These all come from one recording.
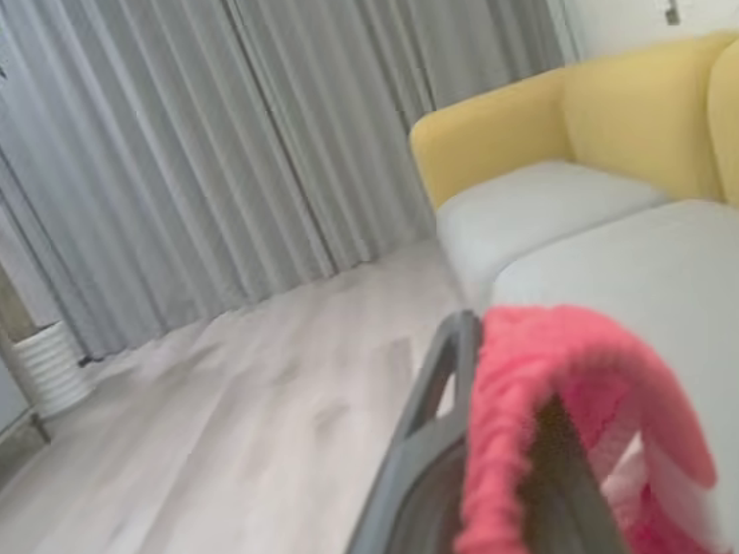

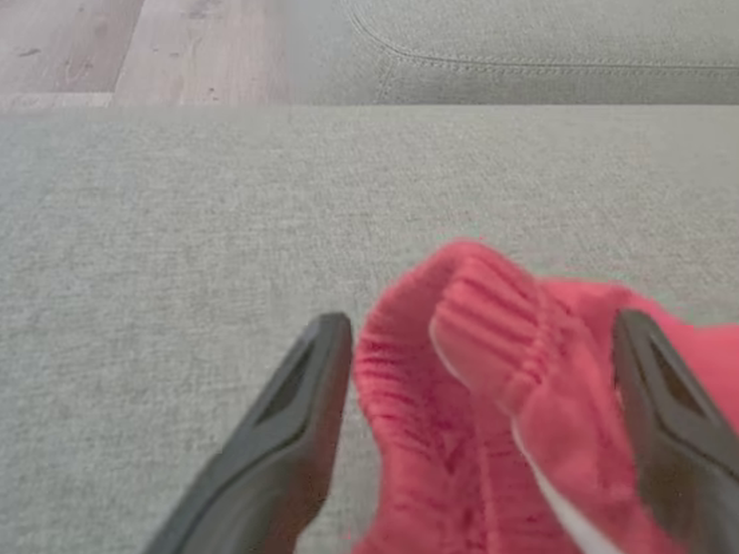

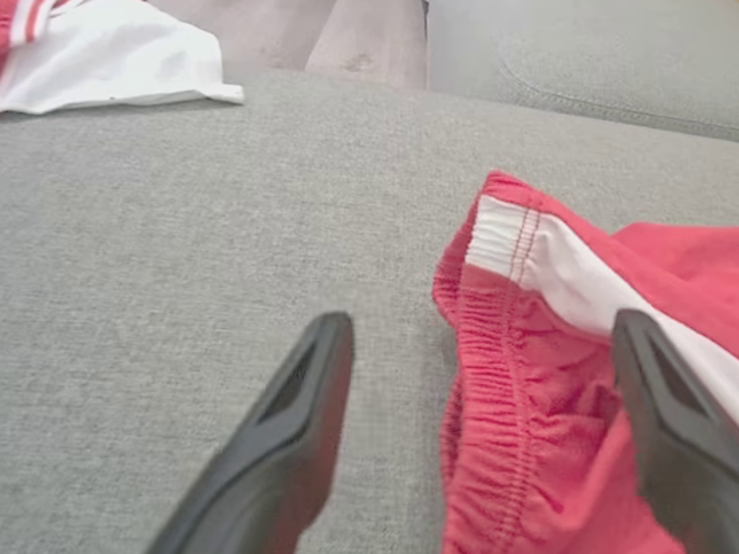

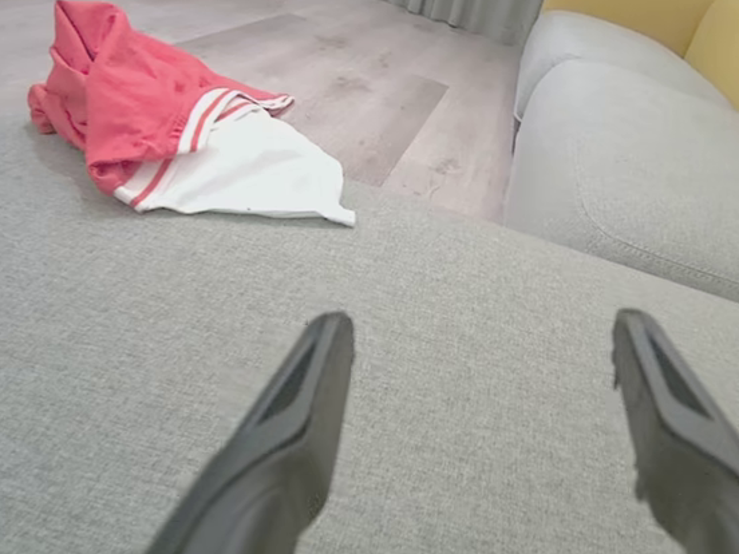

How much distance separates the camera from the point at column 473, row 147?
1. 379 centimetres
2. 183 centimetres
2.

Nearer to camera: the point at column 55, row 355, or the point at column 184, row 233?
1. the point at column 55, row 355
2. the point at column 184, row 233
1.

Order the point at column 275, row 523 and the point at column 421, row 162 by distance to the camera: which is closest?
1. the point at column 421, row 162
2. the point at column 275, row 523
2.

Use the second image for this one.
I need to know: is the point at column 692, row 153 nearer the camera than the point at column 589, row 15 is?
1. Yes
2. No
1.

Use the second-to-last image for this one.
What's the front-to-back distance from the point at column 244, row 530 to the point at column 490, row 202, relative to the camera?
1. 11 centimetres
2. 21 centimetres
1.

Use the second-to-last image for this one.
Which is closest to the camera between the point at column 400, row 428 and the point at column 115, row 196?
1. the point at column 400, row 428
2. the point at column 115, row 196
1.

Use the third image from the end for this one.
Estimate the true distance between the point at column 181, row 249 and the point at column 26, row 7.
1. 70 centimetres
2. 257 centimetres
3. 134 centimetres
3.

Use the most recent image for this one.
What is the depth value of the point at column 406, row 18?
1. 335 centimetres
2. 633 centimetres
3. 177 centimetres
1.

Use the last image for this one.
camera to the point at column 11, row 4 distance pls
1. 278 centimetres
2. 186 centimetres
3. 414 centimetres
2.

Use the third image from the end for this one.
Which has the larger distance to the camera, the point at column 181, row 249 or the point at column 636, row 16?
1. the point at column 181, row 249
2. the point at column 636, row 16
2.

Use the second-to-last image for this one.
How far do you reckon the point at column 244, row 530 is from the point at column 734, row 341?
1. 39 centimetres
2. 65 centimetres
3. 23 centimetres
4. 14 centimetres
4.

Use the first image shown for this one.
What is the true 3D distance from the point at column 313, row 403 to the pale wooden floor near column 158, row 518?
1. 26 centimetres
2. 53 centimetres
2.

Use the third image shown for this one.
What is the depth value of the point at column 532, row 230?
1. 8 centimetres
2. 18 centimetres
2.

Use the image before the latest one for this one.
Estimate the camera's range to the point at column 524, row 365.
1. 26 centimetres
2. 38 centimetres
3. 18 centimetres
3.

